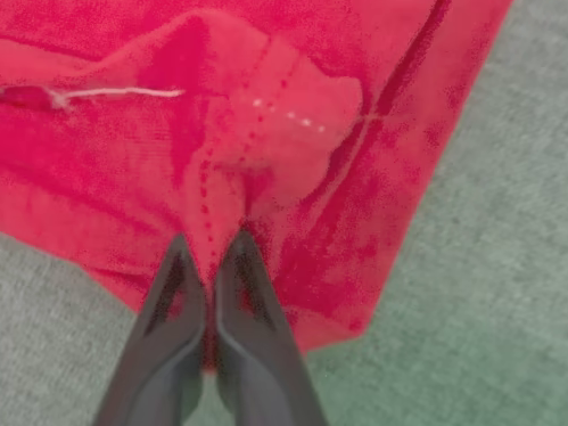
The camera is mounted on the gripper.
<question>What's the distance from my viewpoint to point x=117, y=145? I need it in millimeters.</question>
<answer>That's 108 millimeters.</answer>
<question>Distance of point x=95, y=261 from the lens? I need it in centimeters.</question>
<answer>It's 10.9 centimeters away.</answer>
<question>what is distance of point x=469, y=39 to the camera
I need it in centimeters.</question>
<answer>It's 11.2 centimeters away.</answer>
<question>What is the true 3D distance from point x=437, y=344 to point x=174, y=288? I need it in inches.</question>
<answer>approx 2.1 inches</answer>
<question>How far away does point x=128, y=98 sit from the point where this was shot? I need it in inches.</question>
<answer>Around 4.2 inches.</answer>
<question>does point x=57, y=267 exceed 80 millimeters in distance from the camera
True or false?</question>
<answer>True.</answer>
